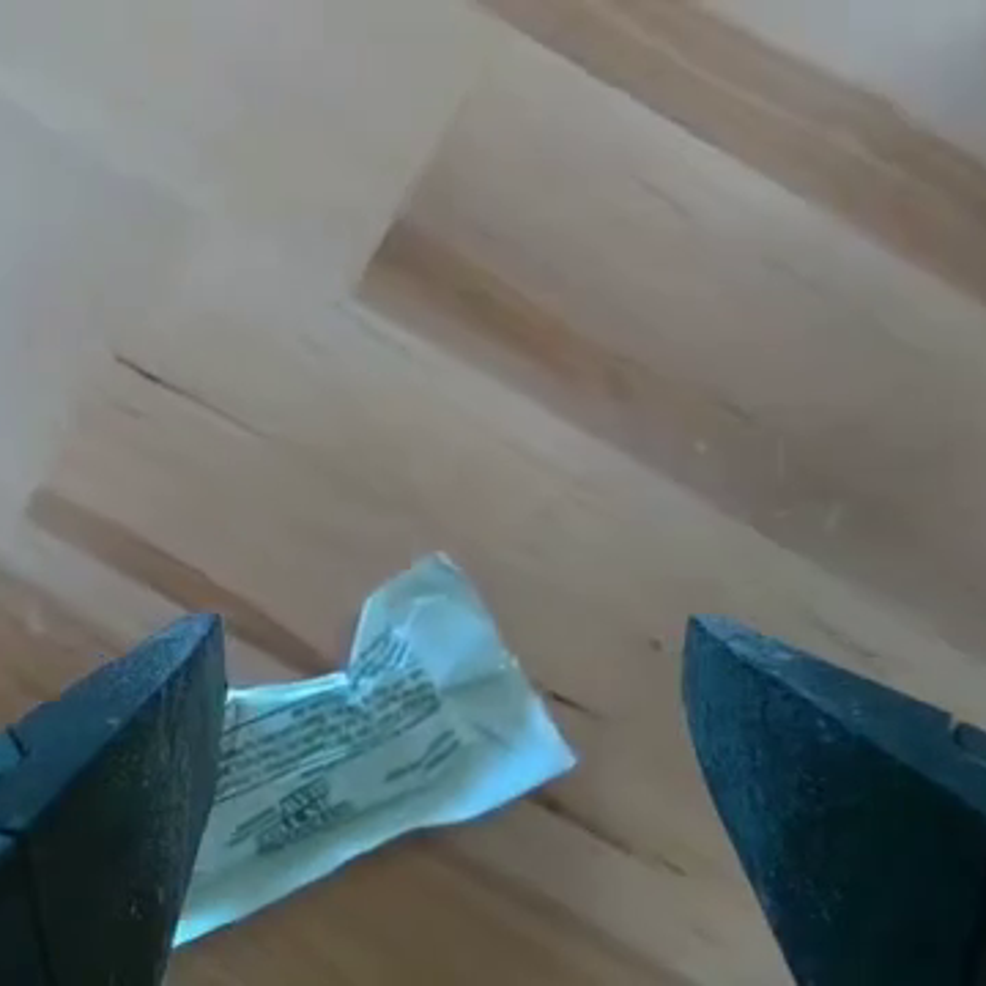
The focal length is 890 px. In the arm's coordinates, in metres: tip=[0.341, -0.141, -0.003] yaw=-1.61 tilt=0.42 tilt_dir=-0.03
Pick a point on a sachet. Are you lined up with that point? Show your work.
Sachet: at (362, 738)
Spot straight below the gripper: (460, 638)
Gap right in the image ≈ -0.014 m
Gap up in the image ≈ -0.013 m
Image right, in the arm's axes = (cos(yaw), sin(yaw)) = (cos(-1.61), sin(-1.61)) = (-0.039, -0.999)
Image up, in the arm's axes = (-sin(yaw), cos(yaw)) = (0.999, -0.039)
Move = gap right × image right + gap up × image up = -0.014 × (-0.039, -0.999) + (-0.013) × (0.999, -0.039) = (-0.012, 0.014) m
Goal = tip + move = (0.341, -0.141) + (-0.012, 0.014) = (0.329, -0.127) m
Distance to move = √((-0.012)² + 0.014²) = 0.018 m
Lined up (within 0.02 m)? 0.018 < 0.02, so yes
